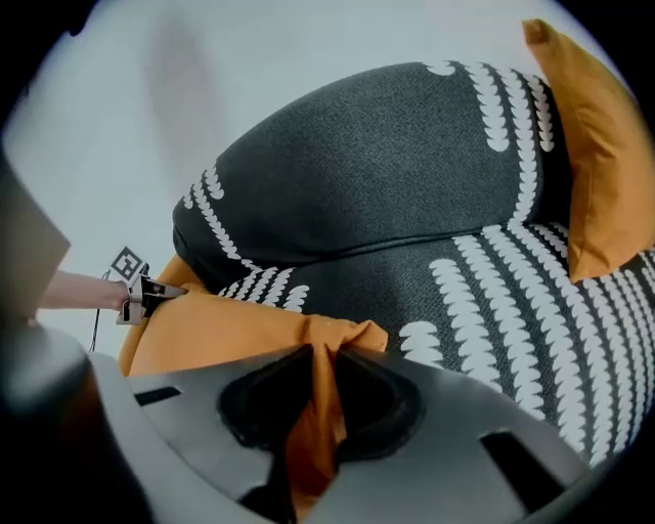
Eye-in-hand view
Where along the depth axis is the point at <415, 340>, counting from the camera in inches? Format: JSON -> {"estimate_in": 6.2}
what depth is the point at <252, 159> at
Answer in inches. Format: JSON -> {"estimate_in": 9.1}
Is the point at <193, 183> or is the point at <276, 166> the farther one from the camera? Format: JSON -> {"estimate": "point at <193, 183>"}
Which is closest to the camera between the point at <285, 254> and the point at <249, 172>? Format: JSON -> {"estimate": "point at <249, 172>"}
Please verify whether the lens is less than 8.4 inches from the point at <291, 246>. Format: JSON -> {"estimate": false}
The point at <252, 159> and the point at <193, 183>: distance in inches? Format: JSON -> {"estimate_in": 8.7}
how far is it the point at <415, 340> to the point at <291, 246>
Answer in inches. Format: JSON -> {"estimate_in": 11.1}
